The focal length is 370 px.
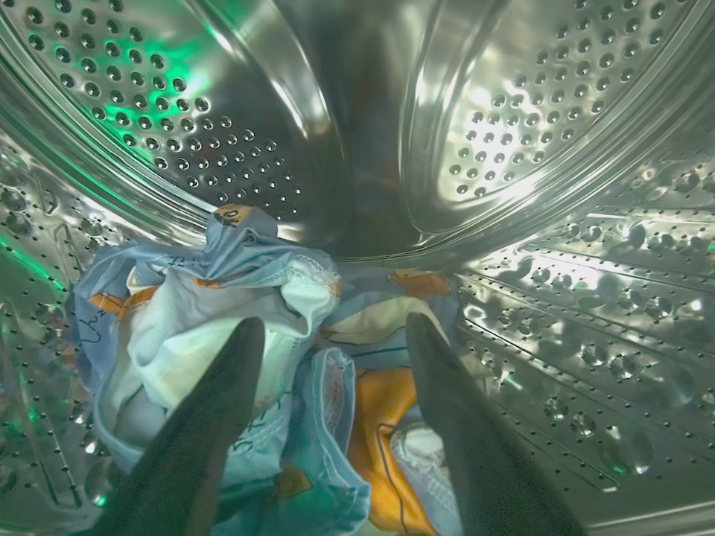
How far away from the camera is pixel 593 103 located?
25.1 centimetres

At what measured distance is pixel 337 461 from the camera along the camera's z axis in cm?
13.7

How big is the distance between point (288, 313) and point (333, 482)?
67 mm

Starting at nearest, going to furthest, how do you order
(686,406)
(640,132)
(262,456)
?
(262,456) < (686,406) < (640,132)

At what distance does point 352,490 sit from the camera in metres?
0.134

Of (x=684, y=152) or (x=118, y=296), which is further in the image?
(x=684, y=152)

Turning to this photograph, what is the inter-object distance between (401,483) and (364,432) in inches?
0.92

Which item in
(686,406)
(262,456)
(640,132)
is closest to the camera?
(262,456)

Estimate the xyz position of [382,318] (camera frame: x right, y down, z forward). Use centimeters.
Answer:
(1.3, 2.7, 19.6)

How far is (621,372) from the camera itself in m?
0.212

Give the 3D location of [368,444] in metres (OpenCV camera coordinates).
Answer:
(0.004, 0.070, 0.146)

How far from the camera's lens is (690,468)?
6.58 inches

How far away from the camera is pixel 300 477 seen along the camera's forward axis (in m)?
0.138

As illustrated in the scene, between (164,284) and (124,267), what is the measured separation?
30 millimetres

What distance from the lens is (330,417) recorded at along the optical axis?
146mm

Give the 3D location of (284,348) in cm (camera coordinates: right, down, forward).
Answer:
(-3.0, 3.3, 15.0)

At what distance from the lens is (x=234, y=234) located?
0.180 m

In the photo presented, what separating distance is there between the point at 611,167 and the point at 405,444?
24.6 centimetres

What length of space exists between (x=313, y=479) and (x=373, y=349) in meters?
0.064

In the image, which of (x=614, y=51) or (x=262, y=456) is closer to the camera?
(x=262, y=456)

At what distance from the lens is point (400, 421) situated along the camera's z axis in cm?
15.2

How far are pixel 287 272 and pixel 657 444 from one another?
20.0 cm
